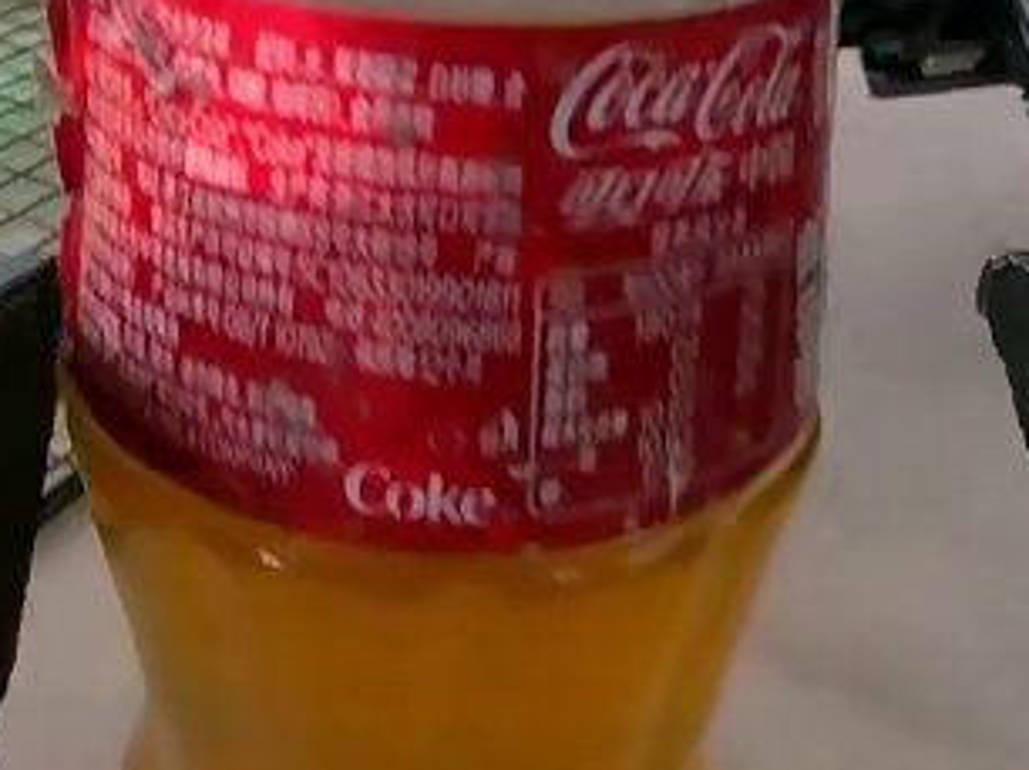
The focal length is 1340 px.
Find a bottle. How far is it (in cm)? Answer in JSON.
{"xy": [401, 411], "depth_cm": 8.0}
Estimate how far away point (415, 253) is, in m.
0.08
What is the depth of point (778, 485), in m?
0.09
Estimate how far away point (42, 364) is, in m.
0.09
